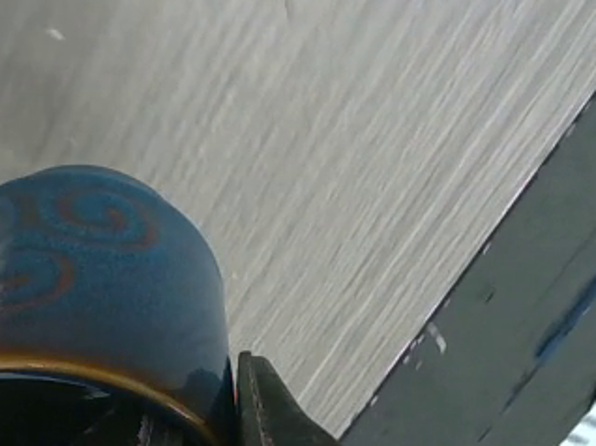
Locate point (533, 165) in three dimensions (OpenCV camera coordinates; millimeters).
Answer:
(86, -21, 284)

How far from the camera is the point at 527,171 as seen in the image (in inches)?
11.18

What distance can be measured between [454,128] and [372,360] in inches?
3.83

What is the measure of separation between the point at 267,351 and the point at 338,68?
4.29 inches

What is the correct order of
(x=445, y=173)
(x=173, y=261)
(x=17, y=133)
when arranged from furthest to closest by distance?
(x=445, y=173) → (x=17, y=133) → (x=173, y=261)

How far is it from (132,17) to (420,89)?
0.099m

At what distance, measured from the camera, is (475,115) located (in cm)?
26.8

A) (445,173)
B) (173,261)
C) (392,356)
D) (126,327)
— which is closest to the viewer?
(126,327)

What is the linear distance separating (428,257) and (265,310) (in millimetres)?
66

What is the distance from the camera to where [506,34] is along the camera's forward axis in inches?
10.19

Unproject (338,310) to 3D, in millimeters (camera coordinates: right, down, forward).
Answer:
(15, 34, 284)

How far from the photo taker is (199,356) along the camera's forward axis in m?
0.115

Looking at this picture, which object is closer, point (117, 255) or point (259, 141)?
point (117, 255)

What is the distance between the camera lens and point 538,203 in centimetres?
29.2

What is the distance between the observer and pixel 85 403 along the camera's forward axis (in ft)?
0.522

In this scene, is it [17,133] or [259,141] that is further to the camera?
[259,141]

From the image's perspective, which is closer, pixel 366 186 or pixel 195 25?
pixel 195 25

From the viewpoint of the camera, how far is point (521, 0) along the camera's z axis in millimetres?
256

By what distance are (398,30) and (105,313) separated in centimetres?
16.9

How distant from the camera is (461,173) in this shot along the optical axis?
0.276m

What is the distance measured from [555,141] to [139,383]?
222 mm

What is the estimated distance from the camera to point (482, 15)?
0.253m

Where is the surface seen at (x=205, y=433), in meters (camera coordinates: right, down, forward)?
(-0.013, 0.030, 0.104)
